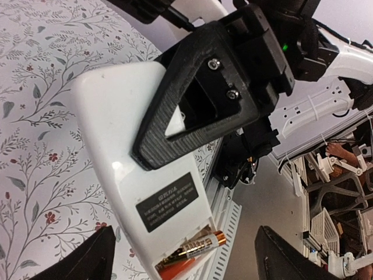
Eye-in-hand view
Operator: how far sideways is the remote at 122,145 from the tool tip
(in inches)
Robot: Left: 1.1in.
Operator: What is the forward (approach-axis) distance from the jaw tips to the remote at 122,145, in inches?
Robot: 0.5in.
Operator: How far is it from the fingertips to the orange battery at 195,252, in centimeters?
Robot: 2.0cm.
